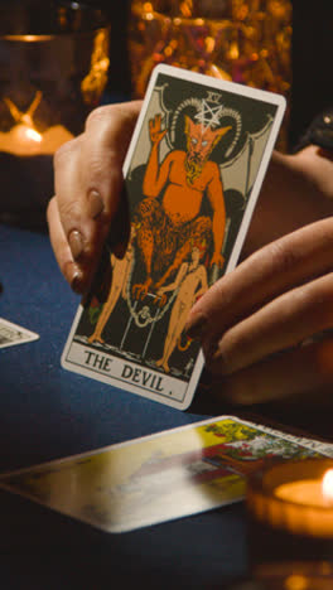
<question>Tell me the distance from the viewpoint to the the devil tarot card at (175, 230).</question>
<answer>499 mm</answer>
<question>How much does the the devil tarot card at (175, 230) measure along its longest side?</question>
<answer>117 mm</answer>
